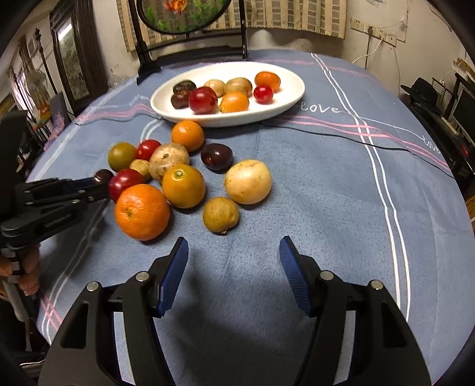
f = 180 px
Width across the small brown fruit, please. I need it in centimetres. Format: JSON
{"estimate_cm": 2.8}
Who's closer to the camera, the small brown fruit or the dark plum? Format: JSON
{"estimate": "small brown fruit"}
